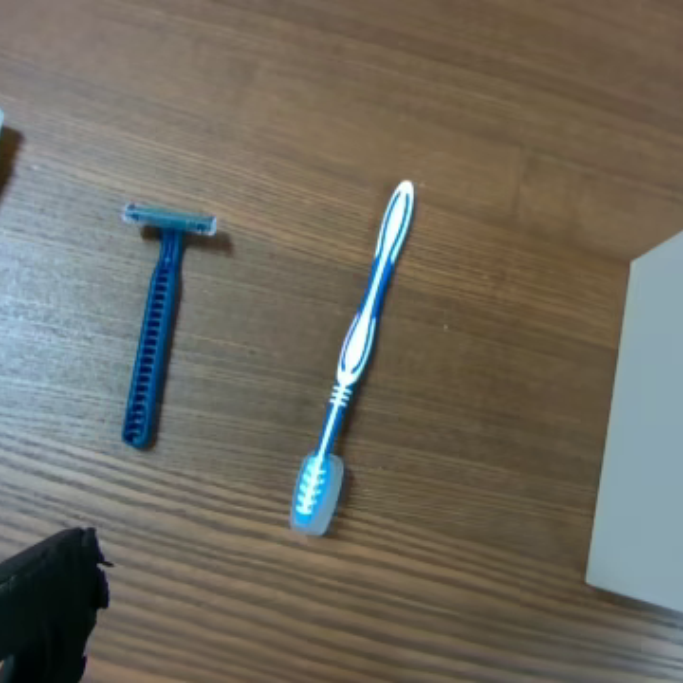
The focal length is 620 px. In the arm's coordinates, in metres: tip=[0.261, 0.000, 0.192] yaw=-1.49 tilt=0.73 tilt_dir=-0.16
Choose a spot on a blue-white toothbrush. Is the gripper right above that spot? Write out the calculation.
Blue-white toothbrush: at (319, 477)
Where the gripper would land: (309, 519)
Offset right in the image ≈ 0.005 m
Offset up in the image ≈ 0.019 m
Image right, in the arm's axes = (cos(yaw), sin(yaw)) = (cos(-1.49), sin(-1.49)) = (0.081, -0.997)
Image up, in the arm's axes = (-sin(yaw), cos(yaw)) = (0.997, 0.081)
Move = offset right × image right + offset up × image up = 0.005 × (0.081, -0.997) + 0.019 × (0.997, 0.081) = (0.019, -0.003) m
Goal = tip + move = (0.261, 0.000) + (0.019, -0.003) = (0.280, -0.003) m
Length of the move = √(0.019² + (-0.003)²) = 0.019 m
Lined up (within 0.02 m)? 0.019 < 0.02, so yes
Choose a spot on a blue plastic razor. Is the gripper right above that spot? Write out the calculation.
Blue plastic razor: at (177, 224)
Where the gripper would land: (309, 519)
Offset right in the image ≈ -0.067 m
Offset up in the image ≈ 0.135 m
Image right, in the arm's axes = (cos(yaw), sin(yaw)) = (cos(-1.49), sin(-1.49)) = (0.081, -0.997)
Image up, in the arm's axes = (-sin(yaw), cos(yaw)) = (0.997, 0.081)
Move = offset right × image right + offset up × image up = -0.067 × (0.081, -0.997) + 0.135 × (0.997, 0.081) = (0.129, 0.078) m
Goal = tip + move = (0.261, 0.000) + (0.129, 0.078) = (0.390, 0.078) m
Length of the move = √(0.129² + 0.078²) = 0.151 m
Lined up (within 0.02 m)? 0.151 ≥ 0.02, so no
